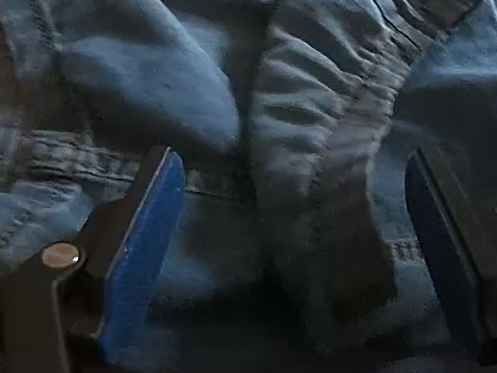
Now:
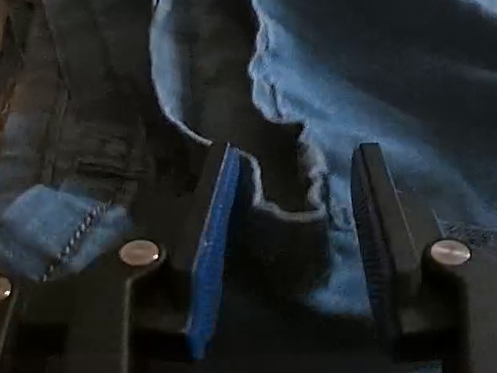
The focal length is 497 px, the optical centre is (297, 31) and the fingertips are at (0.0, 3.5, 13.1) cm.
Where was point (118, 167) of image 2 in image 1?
[61, 169]
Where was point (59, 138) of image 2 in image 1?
[14, 146]
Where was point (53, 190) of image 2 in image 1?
out of view
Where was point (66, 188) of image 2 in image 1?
[14, 190]
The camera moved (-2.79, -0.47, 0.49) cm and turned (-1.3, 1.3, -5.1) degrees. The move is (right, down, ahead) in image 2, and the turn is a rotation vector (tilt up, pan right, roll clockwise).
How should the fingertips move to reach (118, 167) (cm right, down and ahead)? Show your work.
In image 1: (61, 169)
Lens distortion: too large to triangulate
Estimated depth ≈ 12.8 cm
Right of the camera ≈ -5.0 cm
Down from the camera ≈ 3.8 cm
Offset = (right, down, depth) - fingertips = (-5.0, 3.8, 12.8) - (0.0, 3.5, 13.1) = (-5.0, 0.3, -0.3) cm
If I closed now, would that point be between the fingertips? maybe
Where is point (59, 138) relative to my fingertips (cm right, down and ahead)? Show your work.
In image 1: (14, 146)
Lens distortion: too large to triangulate
Estimated depth ≈ 13.3 cm
Right of the camera ≈ -7.1 cm
Down from the camera ≈ 3.2 cm
Offset = (right, down, depth) - fingertips = (-7.1, 3.2, 13.3) - (0.0, 3.5, 13.1) = (-7.1, -0.3, 0.2) cm
If I closed now, would that point be between the fingertips? no
